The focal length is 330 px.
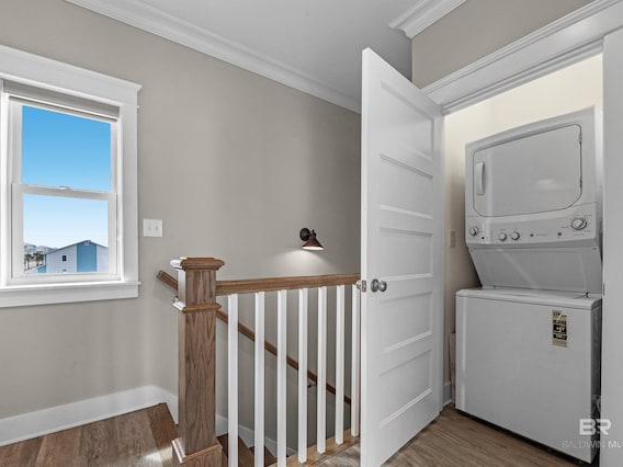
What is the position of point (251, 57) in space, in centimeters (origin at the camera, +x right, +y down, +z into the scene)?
(-47, -139, 260)

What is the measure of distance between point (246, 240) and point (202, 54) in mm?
1409

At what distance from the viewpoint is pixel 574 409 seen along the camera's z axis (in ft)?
5.15

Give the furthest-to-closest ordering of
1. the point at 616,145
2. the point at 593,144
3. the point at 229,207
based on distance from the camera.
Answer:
the point at 229,207
the point at 593,144
the point at 616,145

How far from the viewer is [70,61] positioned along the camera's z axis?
1.89 meters

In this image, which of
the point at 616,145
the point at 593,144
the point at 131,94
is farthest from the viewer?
the point at 131,94

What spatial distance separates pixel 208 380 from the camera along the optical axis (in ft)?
4.27

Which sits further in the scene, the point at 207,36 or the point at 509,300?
the point at 207,36

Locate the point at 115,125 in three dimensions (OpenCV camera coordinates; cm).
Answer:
(-126, -70, 210)

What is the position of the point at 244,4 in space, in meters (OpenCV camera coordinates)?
(-0.42, -1.43, 2.07)

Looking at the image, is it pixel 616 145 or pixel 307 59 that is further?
pixel 307 59

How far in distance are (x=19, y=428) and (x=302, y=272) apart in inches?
80.3

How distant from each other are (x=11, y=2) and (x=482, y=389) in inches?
132

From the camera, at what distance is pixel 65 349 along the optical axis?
1.83m

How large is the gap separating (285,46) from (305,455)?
8.70ft

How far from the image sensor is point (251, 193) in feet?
8.66

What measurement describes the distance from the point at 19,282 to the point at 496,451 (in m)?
2.67

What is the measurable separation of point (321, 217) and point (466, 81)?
5.35 ft

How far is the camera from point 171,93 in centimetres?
225

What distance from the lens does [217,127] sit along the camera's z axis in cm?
247

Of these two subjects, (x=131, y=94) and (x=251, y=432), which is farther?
(x=251, y=432)

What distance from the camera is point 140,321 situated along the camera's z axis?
2073 mm

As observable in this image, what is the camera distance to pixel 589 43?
1496mm
